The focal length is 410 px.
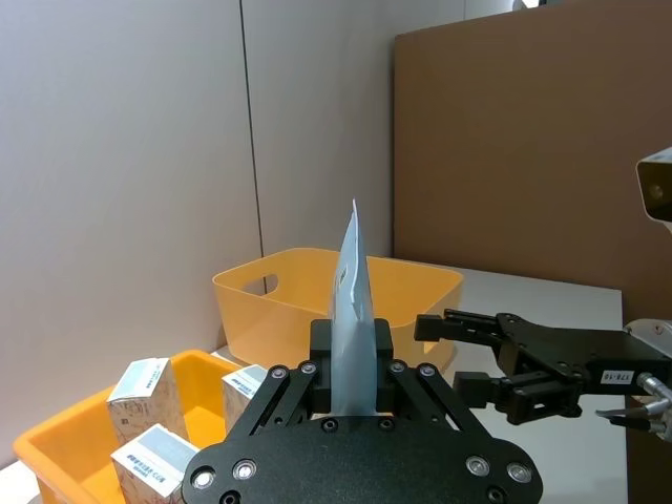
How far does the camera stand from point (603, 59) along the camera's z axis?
685 mm

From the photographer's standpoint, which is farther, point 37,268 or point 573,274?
point 573,274

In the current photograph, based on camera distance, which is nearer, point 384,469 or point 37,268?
point 384,469

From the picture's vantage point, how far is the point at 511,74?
2.546 ft

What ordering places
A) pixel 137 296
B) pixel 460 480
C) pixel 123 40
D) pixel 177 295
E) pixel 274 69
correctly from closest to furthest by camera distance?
pixel 460 480 < pixel 123 40 < pixel 137 296 < pixel 177 295 < pixel 274 69

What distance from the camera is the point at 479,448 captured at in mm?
127

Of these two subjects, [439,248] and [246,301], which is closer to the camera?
[246,301]

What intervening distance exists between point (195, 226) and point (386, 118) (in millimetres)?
571

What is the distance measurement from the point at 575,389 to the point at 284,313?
0.310 metres

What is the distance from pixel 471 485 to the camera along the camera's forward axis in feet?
0.380

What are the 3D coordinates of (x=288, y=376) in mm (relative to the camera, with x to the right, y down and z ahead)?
(-18, 47, 159)

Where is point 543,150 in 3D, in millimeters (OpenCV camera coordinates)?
(396, -196, 779)

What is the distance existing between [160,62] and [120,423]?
1.286ft

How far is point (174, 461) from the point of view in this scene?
25.8cm

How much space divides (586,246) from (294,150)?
0.575 m

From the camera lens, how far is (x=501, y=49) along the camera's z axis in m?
0.775

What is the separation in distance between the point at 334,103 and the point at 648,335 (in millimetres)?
641

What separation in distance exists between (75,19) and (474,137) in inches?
27.74

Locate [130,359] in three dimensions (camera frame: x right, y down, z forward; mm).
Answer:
(-248, 128, 499)

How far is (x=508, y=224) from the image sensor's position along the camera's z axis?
2.807 ft

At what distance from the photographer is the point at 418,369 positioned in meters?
0.160

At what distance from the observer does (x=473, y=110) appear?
83.7 cm

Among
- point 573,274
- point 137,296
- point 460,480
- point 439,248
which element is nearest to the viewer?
point 460,480
